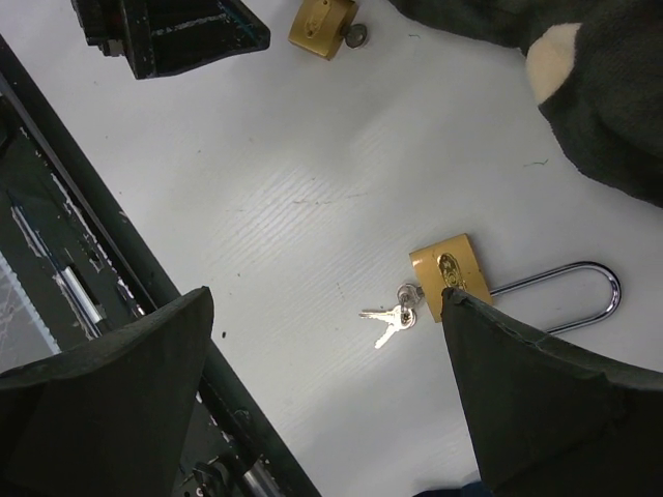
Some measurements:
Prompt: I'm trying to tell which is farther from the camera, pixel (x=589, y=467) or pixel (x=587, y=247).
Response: Pixel (x=587, y=247)

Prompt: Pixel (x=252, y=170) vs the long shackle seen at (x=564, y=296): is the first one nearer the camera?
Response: No

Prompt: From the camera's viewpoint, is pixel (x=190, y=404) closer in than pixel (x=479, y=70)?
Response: Yes

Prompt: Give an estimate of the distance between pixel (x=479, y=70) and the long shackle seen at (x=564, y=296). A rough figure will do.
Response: Approx. 18 cm

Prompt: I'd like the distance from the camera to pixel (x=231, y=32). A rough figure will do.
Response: Approx. 23 cm

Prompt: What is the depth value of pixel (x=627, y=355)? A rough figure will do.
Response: Approx. 28 cm

